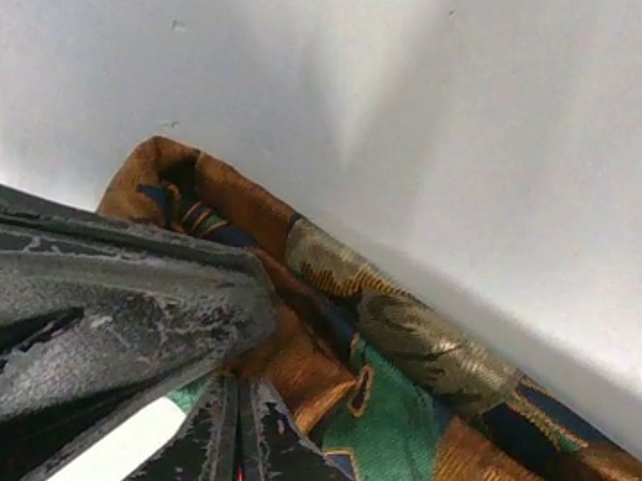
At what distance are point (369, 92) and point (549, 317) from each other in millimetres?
51

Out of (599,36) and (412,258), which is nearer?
(599,36)

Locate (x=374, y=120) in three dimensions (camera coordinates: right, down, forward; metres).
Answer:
(0.009, -0.022, 0.144)

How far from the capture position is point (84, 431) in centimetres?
13.6

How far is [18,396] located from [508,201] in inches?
3.65

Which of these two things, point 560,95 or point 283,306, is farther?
point 283,306

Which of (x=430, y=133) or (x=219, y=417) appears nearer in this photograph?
(x=219, y=417)

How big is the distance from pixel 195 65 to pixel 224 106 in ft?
0.034

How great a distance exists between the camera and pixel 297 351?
0.150 meters

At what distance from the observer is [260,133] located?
0.155 m

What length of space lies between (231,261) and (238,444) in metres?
0.044

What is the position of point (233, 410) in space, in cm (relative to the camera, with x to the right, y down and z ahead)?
(-1.4, 2.7, 11.8)

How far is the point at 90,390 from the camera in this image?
137 millimetres

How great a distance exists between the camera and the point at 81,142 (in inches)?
6.94

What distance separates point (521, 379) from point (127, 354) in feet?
0.232

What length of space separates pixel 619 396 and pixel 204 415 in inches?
2.81

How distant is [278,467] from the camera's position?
0.093 metres

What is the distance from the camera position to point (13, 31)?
178 mm

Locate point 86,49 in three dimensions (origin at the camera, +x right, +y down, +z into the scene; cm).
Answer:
(-5.2, -4.2, 17.0)

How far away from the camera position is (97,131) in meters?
0.174

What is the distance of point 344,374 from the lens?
0.487ft
